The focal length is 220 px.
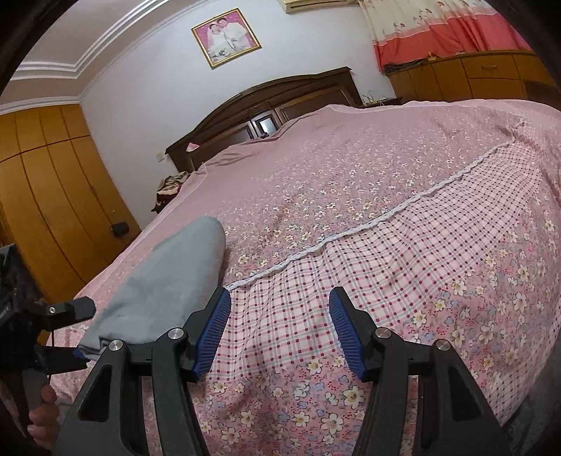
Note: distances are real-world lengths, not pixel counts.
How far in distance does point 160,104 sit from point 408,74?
2.908m

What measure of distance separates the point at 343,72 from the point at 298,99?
0.702m

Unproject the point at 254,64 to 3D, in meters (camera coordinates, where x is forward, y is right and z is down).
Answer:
(1.872, -0.285, -1.996)

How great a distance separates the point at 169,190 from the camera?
6.431 feet

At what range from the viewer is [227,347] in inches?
5.64

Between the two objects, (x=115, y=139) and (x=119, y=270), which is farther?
(x=115, y=139)

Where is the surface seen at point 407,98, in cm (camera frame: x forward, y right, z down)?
(186.7, 154.0, -169.2)

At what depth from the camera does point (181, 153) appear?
216.9 cm

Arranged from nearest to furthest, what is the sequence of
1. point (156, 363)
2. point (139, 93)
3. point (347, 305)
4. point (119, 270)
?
point (156, 363)
point (347, 305)
point (119, 270)
point (139, 93)

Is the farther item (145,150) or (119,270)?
(145,150)

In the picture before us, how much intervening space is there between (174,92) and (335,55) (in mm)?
1977

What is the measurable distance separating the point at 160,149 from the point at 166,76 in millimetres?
952

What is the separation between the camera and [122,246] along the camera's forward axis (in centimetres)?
207.3

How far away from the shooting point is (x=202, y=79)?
187.5 cm

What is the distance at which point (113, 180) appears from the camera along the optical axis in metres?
2.212

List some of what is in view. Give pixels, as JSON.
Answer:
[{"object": "bedspread", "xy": [403, 218]}]

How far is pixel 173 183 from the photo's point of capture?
201.7 centimetres

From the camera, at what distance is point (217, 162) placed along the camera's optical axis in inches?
69.95
